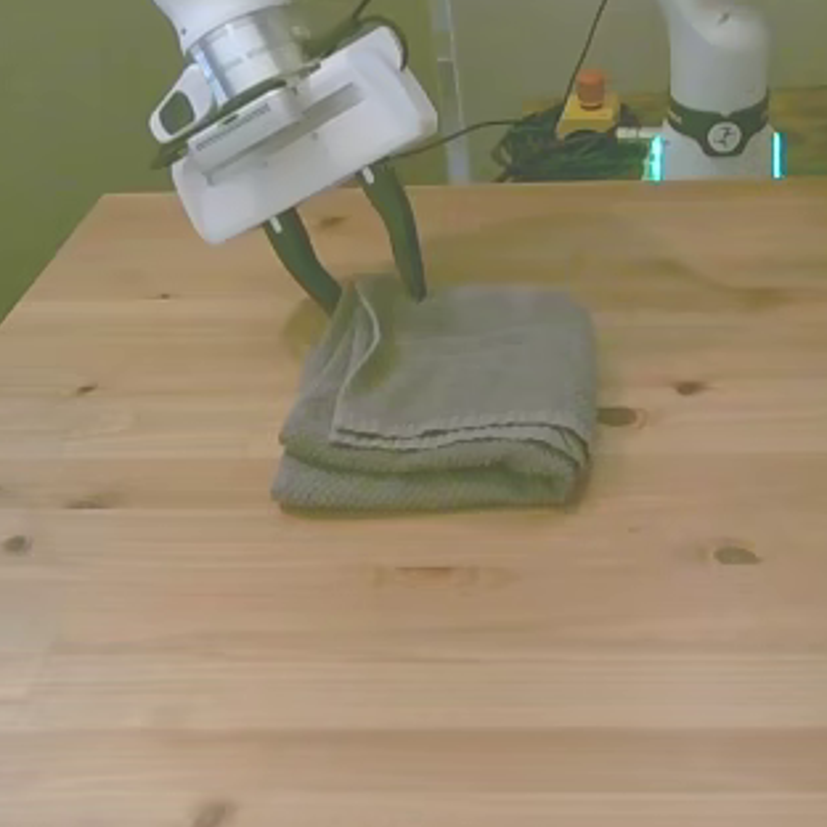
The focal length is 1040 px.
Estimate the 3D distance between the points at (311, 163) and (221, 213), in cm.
8.3
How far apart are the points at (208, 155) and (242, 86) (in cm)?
7.3
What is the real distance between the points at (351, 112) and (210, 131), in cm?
10.4
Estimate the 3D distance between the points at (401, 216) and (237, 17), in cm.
17.3
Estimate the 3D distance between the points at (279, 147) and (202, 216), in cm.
8.3
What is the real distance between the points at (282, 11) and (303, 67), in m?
0.041
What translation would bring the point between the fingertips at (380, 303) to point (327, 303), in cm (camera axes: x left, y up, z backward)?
3.9, 0.0, -0.2
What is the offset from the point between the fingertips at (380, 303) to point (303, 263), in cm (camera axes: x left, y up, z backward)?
5.5, 2.9, 0.5
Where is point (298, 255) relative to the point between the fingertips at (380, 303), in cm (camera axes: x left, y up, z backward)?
5.9, 3.5, 0.5
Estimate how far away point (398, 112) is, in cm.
70.8
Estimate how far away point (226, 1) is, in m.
0.700
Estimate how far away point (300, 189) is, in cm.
73.9
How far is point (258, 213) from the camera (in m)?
0.751
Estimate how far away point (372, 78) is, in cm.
70.7
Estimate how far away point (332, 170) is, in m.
0.729
